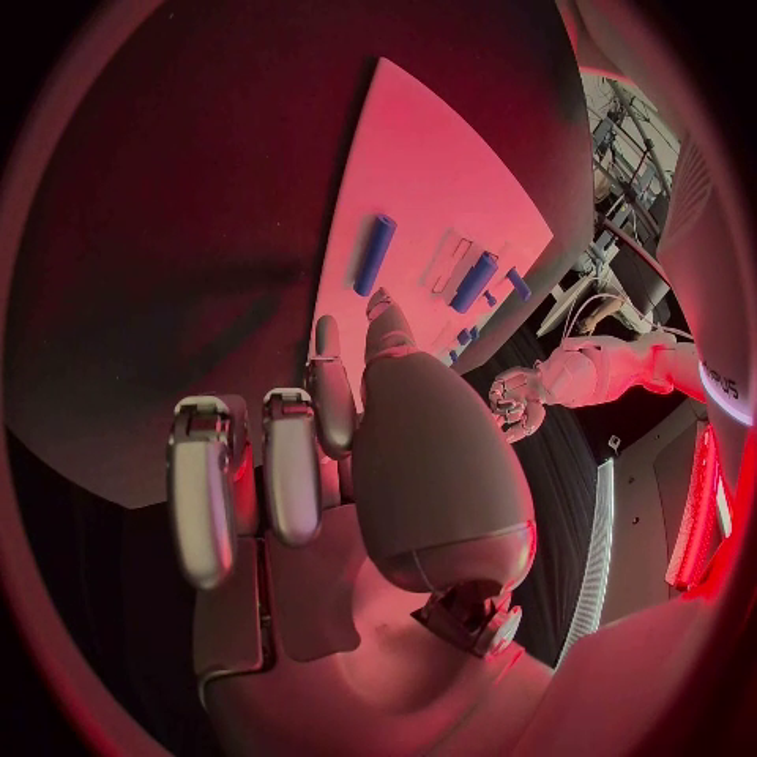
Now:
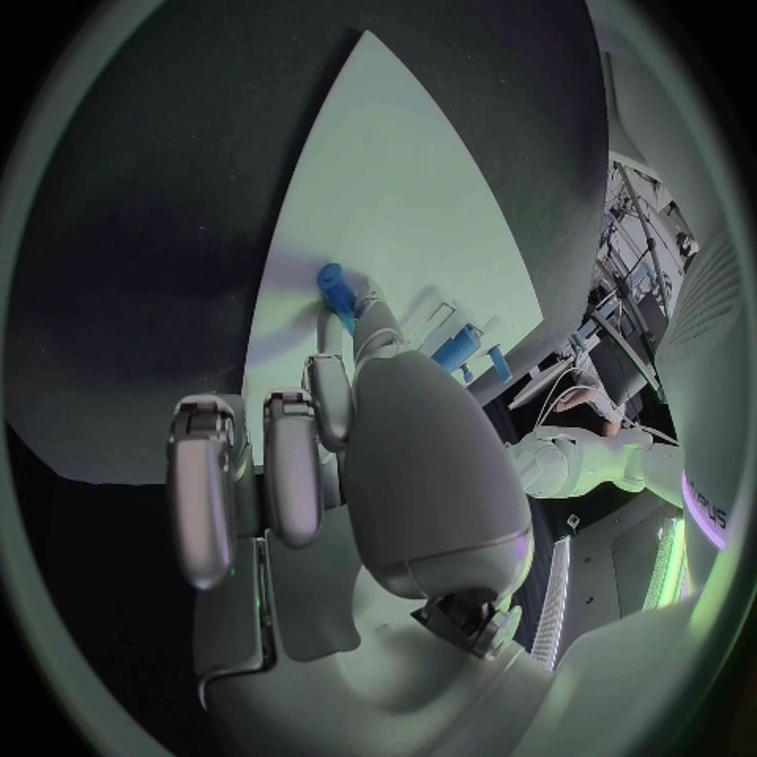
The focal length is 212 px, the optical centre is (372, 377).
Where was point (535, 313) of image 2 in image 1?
[544, 231]
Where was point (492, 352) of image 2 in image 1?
[511, 275]
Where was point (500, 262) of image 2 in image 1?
[503, 194]
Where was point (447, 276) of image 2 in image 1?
[461, 217]
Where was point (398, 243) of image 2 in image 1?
[421, 201]
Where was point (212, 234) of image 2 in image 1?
[283, 227]
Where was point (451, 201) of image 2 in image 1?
[456, 158]
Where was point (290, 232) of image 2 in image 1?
[345, 212]
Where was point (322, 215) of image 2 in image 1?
[366, 194]
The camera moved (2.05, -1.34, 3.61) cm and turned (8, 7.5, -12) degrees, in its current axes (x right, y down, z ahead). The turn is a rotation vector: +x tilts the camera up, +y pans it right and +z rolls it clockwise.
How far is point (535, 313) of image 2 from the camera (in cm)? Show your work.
In image 1: (544, 231)
Lens distortion: too large to triangulate
Depth by eye ≈ 25.4 cm
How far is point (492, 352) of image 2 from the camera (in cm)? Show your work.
In image 1: (511, 275)
Lens distortion: too large to triangulate
Depth by eye ≈ 25.8 cm
